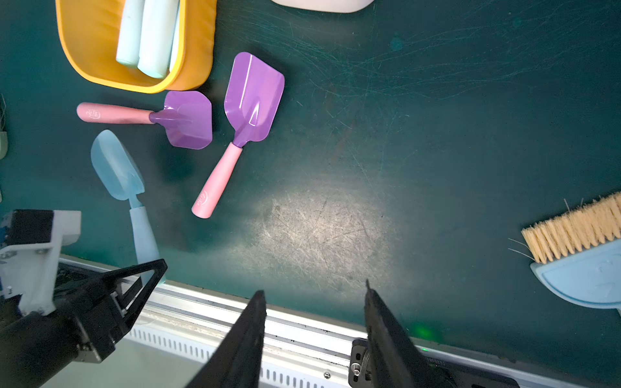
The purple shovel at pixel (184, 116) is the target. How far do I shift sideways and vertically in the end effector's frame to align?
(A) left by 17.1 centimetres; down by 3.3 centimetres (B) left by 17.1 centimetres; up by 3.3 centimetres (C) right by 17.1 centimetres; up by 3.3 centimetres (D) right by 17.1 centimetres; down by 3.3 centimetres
B
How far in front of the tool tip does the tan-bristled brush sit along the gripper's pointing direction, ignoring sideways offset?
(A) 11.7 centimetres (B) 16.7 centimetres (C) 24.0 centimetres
A
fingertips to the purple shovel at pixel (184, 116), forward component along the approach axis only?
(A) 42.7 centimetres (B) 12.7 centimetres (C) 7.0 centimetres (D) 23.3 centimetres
D
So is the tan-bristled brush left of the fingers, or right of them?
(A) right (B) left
A
